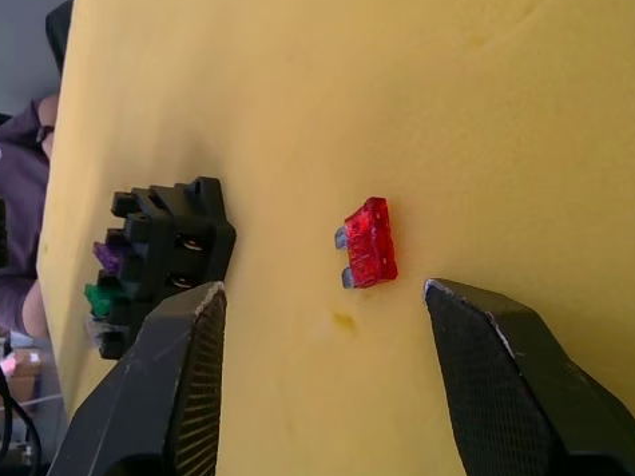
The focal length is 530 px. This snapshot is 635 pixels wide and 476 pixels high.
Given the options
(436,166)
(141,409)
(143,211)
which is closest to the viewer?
(141,409)

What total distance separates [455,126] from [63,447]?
8.8 cm

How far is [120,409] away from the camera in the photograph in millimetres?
60

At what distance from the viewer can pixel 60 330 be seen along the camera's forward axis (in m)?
0.457

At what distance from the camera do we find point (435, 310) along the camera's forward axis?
10.3cm

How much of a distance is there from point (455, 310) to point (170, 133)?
195 millimetres

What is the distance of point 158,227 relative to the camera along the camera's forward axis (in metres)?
0.171

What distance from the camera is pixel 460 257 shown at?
10.3 centimetres

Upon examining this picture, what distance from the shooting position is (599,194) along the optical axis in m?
0.081

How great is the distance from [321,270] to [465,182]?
0.049m

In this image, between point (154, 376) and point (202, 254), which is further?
point (202, 254)

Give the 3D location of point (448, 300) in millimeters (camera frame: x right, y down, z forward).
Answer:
(23, 11, 92)

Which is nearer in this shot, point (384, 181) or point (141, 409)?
point (141, 409)

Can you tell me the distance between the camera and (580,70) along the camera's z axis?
0.086 m

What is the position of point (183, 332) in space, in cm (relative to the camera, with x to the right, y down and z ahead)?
(-1.9, 1.3, 7.2)

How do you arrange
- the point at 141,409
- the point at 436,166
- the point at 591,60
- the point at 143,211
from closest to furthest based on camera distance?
the point at 141,409 < the point at 591,60 < the point at 436,166 < the point at 143,211

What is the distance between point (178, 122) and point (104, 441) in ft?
0.658

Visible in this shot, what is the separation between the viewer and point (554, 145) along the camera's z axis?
8.8 centimetres

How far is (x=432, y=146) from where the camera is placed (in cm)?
11.1

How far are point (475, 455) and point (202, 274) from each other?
0.413 ft

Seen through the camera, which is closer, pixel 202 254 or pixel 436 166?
pixel 436 166

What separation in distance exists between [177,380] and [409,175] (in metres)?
0.072

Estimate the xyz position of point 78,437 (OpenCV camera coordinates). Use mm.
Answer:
(-28, 24, 58)
